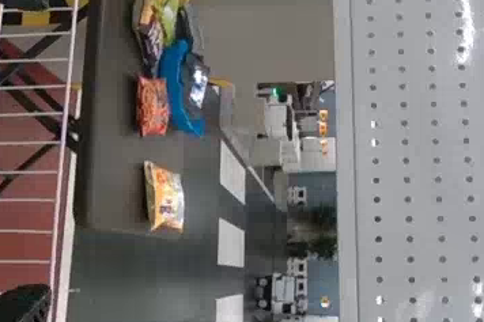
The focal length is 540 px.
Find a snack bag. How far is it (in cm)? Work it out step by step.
Position in the image: (165, 194)
Opposite edges: (163, 169), (167, 226)
Size in the image = sqrt((167 - 163)^2 + (226 - 169)^2) = 57 px
Physical size: about 16.4 cm
Distance from the camera = focal length * physical size / size in the image = 540 * 16.4 / 57 = 155.4 cm
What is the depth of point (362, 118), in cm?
45.5
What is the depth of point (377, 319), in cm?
41.9
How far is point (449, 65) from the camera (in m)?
0.456
